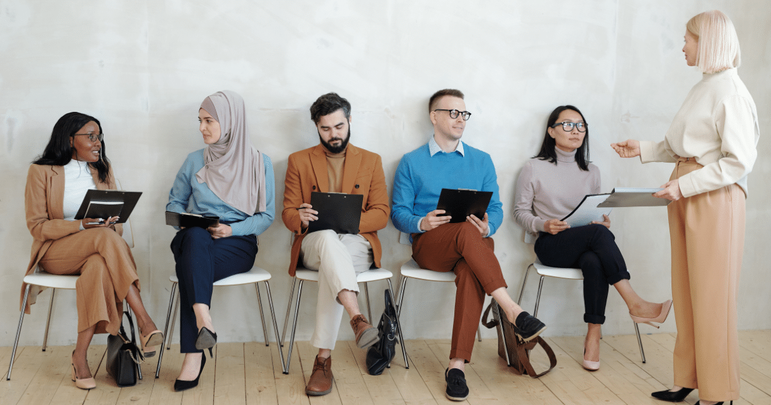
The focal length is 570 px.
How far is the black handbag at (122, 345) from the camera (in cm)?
245.1
